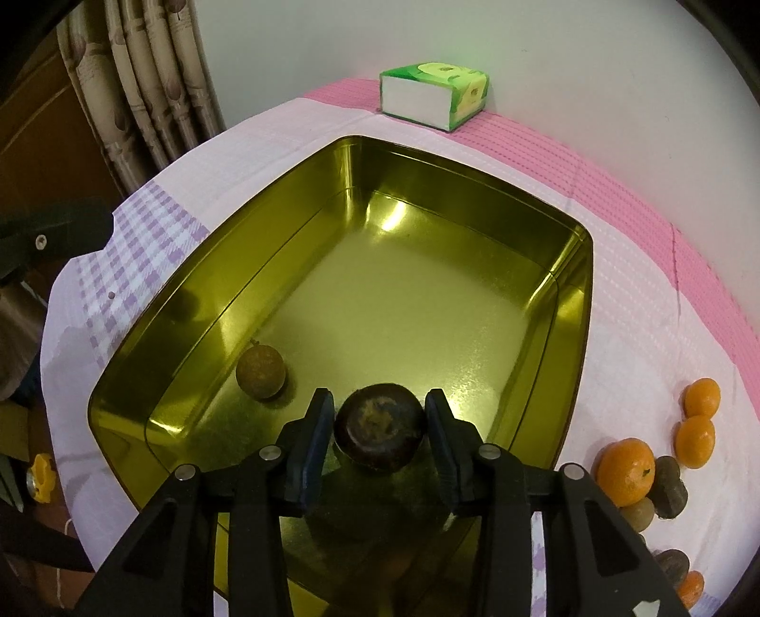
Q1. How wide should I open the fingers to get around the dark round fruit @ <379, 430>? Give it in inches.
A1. 1.3 in

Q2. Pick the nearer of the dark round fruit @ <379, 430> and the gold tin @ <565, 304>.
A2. the dark round fruit

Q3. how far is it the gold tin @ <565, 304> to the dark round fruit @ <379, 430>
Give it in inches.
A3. 4.7 in

